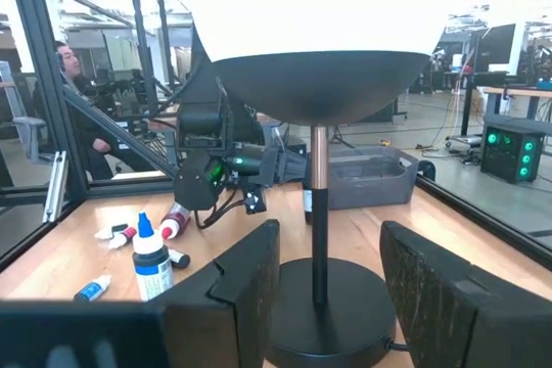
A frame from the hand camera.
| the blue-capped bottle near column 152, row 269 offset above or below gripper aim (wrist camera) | Down: 5.6 inches. |
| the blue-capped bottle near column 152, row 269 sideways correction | Left: 6.2 inches. |
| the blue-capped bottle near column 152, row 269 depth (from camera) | 13.1 inches. |
